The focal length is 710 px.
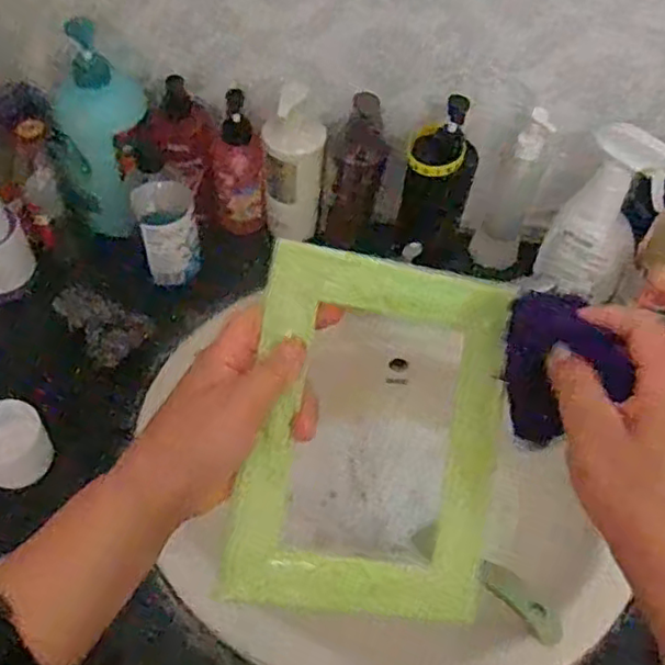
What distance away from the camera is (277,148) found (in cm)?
76.7

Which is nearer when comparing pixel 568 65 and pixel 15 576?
pixel 15 576

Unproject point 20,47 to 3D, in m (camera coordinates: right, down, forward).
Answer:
(-0.337, -0.307, 0.769)

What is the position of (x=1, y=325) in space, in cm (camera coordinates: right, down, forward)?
(-36.0, -0.8, 77.6)

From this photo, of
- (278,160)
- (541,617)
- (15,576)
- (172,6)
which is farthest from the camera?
(278,160)

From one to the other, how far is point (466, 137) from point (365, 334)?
23.2 centimetres

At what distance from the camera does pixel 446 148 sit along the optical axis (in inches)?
29.57

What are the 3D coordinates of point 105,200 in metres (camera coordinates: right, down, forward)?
(-0.256, -0.149, 0.804)

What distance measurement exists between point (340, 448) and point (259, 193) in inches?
11.82

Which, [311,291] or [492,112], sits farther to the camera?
[492,112]

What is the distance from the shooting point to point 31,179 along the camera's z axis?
2.452 ft

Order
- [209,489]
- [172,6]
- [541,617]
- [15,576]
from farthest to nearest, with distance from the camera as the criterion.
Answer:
[172,6] → [541,617] → [209,489] → [15,576]

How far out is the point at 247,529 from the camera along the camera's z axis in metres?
0.396

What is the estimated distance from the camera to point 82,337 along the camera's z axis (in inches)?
28.20

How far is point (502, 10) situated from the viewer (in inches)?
26.04

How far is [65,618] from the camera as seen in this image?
34.4 cm

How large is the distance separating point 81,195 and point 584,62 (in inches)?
21.47

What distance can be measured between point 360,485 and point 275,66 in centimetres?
44.5

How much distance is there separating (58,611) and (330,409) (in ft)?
1.459

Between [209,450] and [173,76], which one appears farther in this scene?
[173,76]

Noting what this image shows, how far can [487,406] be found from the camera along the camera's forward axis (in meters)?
0.438

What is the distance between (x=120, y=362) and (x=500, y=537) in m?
0.437

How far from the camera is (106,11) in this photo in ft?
2.431
